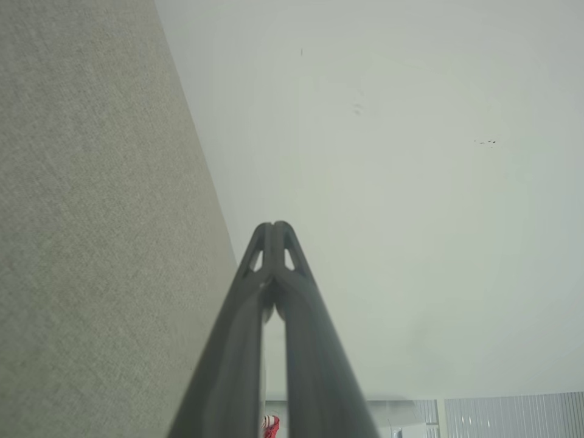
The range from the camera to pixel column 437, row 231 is 74.1 cm.
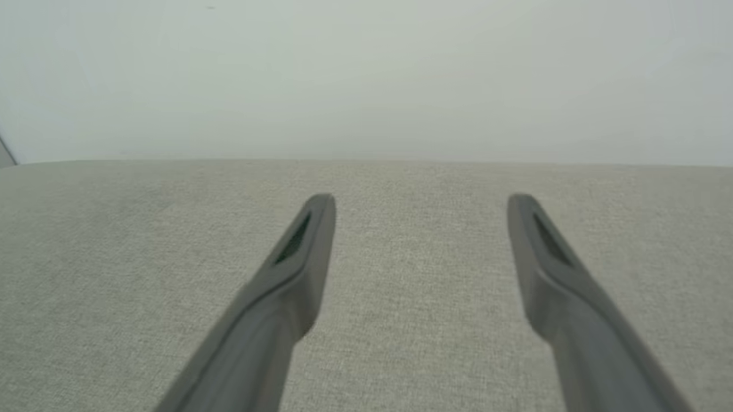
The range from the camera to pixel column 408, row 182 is 43.6 cm.
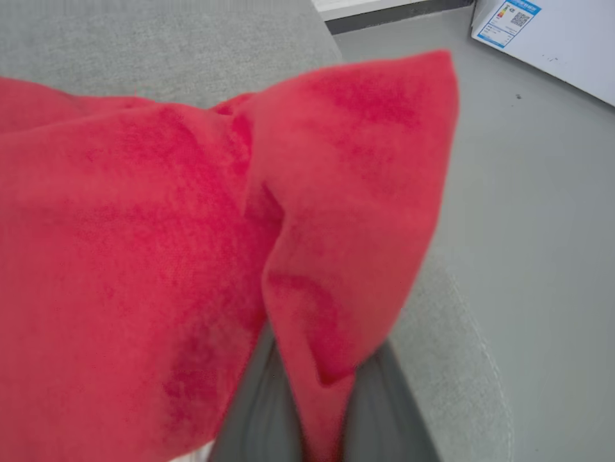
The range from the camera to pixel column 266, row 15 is 20.4 cm.
